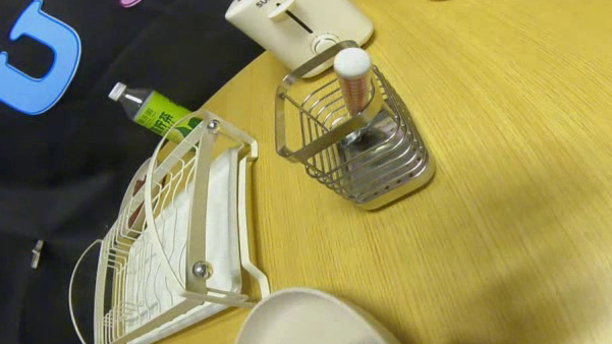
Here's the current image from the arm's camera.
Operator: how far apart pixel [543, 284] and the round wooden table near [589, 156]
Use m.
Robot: 0.099 m
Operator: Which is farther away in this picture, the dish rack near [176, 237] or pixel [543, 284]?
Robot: the dish rack near [176, 237]
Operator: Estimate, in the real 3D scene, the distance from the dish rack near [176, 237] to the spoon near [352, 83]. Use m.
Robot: 0.427 m
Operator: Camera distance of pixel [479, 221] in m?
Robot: It's 0.184 m away.
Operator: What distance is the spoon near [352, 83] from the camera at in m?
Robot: Maybe 0.113 m.
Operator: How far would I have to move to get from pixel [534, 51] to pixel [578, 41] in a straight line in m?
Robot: Close to 0.047 m.
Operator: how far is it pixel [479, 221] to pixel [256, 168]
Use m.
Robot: Just about 0.282 m.
